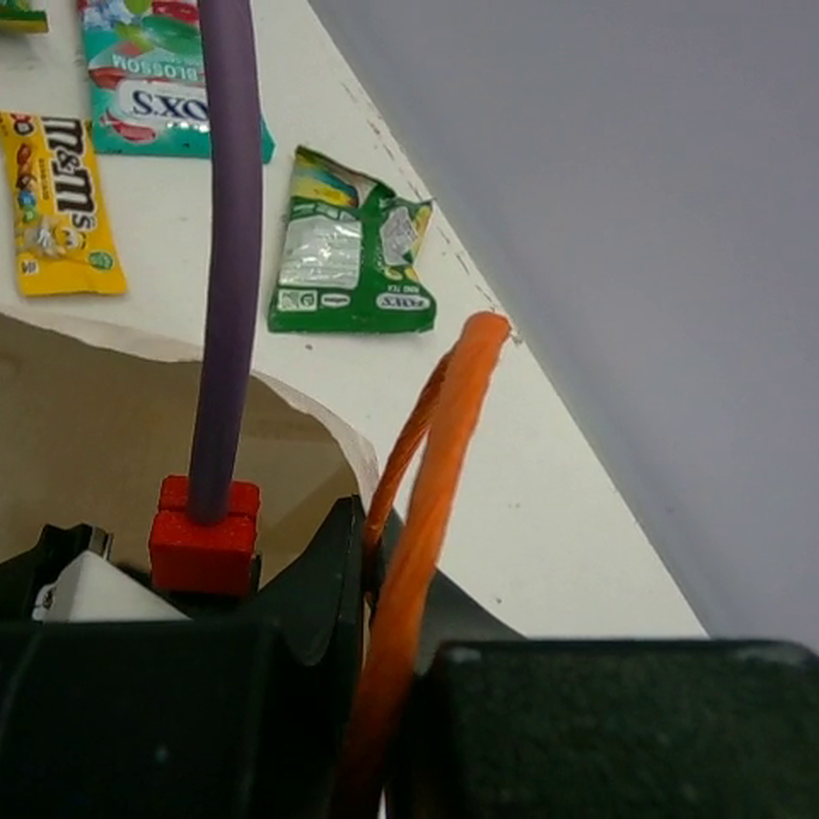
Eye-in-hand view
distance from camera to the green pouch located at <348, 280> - 19.6 inches.
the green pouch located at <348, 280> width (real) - 4.1 inches.
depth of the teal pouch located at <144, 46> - 18.9 inches.
